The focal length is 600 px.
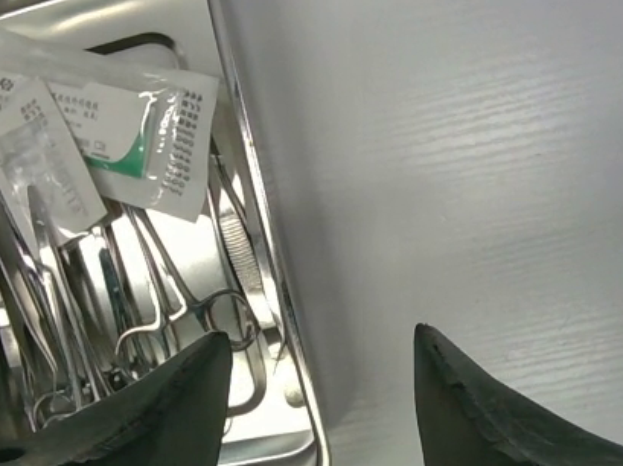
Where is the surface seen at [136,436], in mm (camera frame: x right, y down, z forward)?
(-24, 28, 83)

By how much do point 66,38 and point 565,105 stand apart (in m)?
0.215

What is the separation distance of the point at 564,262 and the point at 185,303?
0.166m

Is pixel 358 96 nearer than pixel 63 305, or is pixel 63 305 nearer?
pixel 358 96

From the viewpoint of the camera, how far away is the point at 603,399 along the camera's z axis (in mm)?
249

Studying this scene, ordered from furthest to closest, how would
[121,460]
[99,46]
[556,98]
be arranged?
[99,46], [556,98], [121,460]

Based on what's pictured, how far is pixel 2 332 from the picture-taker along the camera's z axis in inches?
11.25

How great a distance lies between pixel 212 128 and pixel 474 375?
18.0cm

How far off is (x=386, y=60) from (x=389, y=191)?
0.177 feet

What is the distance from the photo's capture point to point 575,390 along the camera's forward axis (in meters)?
0.250

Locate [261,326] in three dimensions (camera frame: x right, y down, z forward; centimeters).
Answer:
(-2.2, 4.2, 26.7)

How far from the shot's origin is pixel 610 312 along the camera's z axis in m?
0.246

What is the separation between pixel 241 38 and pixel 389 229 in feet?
0.334

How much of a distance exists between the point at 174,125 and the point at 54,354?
0.408 ft

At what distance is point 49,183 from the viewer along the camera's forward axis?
26.7cm

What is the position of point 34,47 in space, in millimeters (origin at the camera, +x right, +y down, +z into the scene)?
(-118, -79, 265)

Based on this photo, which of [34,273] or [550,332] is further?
[34,273]

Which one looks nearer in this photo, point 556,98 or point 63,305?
point 556,98

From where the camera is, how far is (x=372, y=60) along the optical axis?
0.253 metres

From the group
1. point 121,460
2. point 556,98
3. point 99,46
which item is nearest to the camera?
point 121,460

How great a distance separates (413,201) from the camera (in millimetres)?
255

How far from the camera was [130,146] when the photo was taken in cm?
25.6

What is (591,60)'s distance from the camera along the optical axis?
0.787 ft
